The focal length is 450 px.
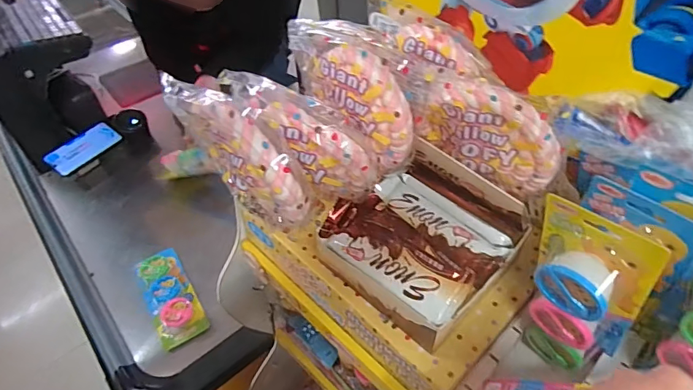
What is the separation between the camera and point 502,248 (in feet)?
1.290

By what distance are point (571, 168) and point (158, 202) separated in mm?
872

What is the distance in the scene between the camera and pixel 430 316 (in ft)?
1.155

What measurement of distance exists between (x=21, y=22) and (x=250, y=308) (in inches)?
33.97

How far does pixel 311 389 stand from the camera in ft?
2.758

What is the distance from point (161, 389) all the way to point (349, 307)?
0.429 meters

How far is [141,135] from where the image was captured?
108.0cm

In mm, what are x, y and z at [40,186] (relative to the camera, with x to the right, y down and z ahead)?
(-681, -20, 996)

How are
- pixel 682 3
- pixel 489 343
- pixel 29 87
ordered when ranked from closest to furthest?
pixel 682 3 < pixel 489 343 < pixel 29 87

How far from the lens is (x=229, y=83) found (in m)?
0.378

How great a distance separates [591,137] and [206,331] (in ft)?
2.138

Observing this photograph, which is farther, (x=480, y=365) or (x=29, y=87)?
(x=29, y=87)

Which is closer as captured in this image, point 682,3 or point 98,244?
point 682,3

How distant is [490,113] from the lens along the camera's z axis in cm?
34.3

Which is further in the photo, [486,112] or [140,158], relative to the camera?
[140,158]

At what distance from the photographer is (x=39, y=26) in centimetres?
100.6

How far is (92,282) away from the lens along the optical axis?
82.0cm

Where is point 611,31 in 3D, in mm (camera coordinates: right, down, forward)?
(199, -123, 337)

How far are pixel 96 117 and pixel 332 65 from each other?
90.3 cm

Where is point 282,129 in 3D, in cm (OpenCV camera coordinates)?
(-5.0, -5.1, 35.0)

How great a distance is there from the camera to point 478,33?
1.402 feet

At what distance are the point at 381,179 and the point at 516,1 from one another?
200mm

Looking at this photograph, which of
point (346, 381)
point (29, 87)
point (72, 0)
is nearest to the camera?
point (346, 381)
